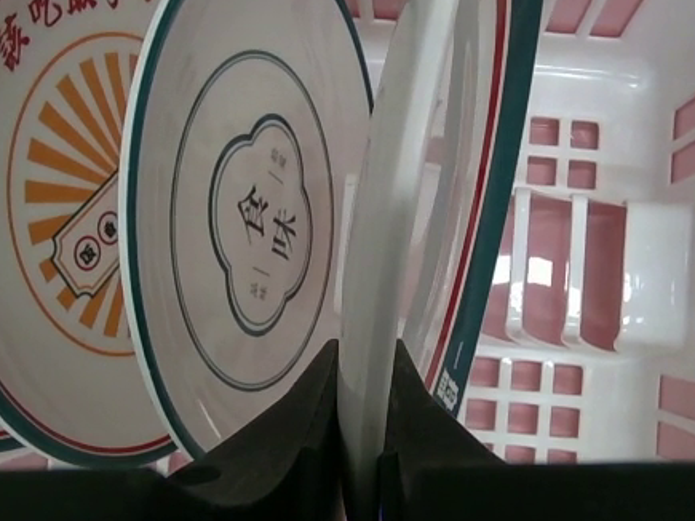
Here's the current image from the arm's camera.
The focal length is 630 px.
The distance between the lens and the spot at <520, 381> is 29.3 cm.
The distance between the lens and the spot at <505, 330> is 26.7 cm.
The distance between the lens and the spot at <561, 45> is 29.4 cm.
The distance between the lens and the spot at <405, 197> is 9.7 cm.
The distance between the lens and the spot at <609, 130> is 30.2 cm.
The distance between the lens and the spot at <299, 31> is 22.8 cm.
